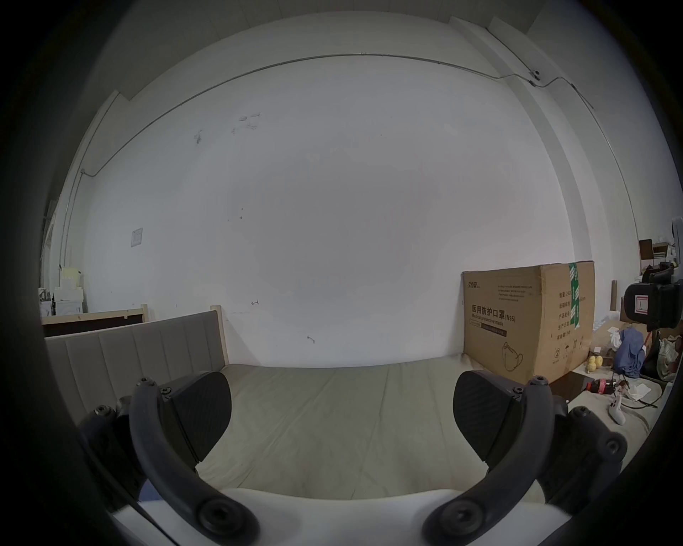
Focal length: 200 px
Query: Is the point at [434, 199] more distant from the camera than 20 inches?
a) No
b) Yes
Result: b
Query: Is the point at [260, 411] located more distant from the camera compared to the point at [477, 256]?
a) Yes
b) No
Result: b
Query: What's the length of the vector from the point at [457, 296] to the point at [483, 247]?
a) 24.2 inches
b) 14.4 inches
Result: b
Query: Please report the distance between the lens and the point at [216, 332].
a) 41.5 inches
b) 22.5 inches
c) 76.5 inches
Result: a
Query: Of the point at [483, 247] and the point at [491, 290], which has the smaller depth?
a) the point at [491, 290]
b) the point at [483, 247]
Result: a
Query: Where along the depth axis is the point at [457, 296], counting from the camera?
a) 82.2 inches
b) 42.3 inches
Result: b
